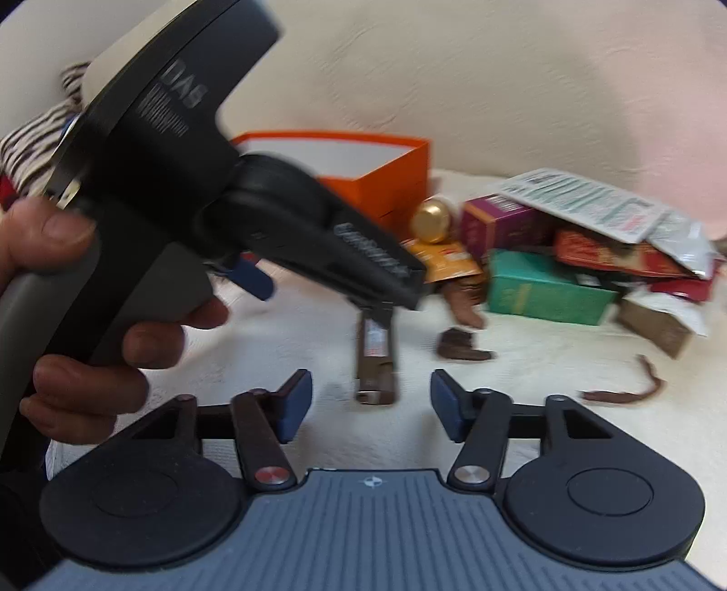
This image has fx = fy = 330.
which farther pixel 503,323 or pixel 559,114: pixel 559,114
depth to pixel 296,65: 48cm
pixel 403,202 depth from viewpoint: 34cm
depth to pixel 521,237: 27cm
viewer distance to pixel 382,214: 30cm
